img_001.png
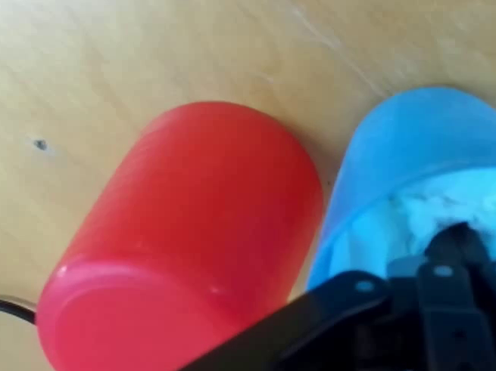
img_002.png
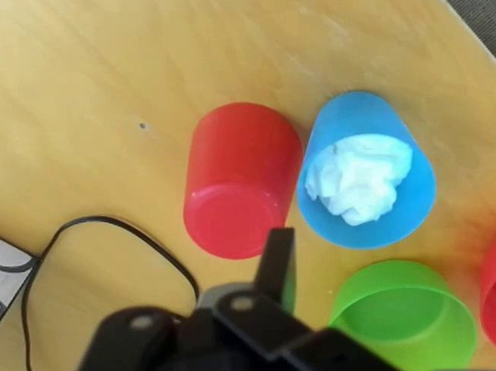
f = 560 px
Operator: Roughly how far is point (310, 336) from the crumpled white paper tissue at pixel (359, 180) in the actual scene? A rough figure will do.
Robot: 19 cm.
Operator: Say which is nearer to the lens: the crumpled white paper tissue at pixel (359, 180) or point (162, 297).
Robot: The crumpled white paper tissue at pixel (359, 180).
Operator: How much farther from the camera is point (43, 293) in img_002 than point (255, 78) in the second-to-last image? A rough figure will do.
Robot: 28 cm.
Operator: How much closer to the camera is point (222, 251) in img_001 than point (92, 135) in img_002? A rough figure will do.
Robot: 25 cm.
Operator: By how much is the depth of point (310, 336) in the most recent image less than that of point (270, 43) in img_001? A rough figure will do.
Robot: 9 cm.
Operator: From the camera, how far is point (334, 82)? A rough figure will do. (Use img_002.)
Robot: 35 cm.
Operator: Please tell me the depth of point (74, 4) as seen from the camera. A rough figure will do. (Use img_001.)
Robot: 20 cm.
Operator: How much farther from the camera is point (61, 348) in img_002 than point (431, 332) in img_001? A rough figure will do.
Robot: 41 cm.
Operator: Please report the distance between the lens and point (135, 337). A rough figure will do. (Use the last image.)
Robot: 11 cm.
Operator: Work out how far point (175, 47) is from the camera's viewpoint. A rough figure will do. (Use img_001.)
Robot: 19 cm.
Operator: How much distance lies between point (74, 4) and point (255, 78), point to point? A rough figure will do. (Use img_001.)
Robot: 6 cm.
